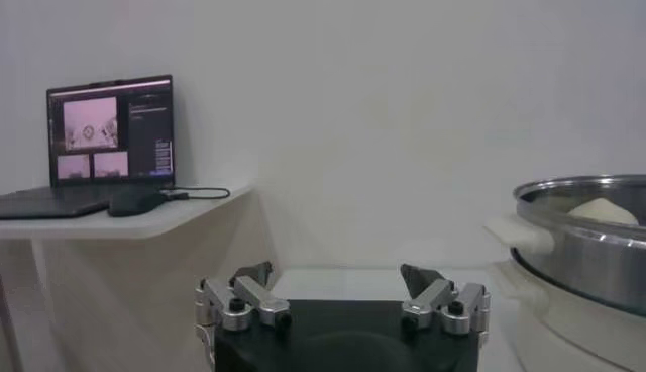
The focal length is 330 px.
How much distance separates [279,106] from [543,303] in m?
0.593

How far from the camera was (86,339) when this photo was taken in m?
0.958

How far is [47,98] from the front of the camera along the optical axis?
0.822 metres

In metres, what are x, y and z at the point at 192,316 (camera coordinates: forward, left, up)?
(0.870, 0.349, -0.340)

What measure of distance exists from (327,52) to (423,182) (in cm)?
34.0

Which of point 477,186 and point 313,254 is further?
point 313,254

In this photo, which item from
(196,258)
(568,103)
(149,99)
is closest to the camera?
(568,103)

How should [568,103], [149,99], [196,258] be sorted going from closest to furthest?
1. [568,103]
2. [149,99]
3. [196,258]

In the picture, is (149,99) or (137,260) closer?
(149,99)

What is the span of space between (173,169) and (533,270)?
709mm

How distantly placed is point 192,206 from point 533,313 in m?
0.508

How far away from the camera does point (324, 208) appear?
2.460 ft

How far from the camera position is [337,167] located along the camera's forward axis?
72.8cm

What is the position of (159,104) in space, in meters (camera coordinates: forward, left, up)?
(0.754, 0.376, 0.188)

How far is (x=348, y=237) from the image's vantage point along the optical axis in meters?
0.748

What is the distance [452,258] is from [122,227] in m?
0.615

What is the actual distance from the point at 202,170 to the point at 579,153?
802 mm

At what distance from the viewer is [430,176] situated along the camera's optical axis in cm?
69.2

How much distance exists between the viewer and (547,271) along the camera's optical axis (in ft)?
1.120

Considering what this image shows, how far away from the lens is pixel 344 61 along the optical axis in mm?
692

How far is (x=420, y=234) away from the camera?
0.714m

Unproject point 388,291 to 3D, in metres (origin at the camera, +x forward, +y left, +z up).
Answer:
(0.630, -0.120, -0.197)
